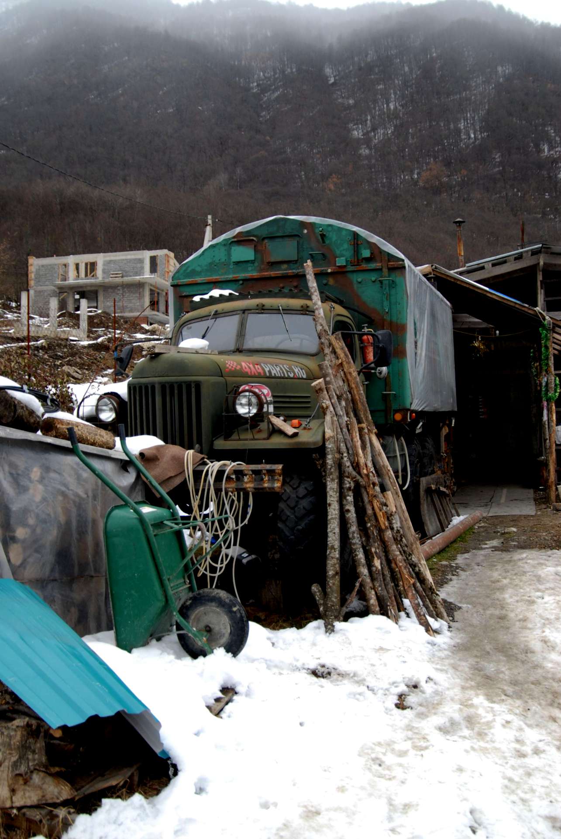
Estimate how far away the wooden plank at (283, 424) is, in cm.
557.4
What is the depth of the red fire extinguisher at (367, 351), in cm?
769.1
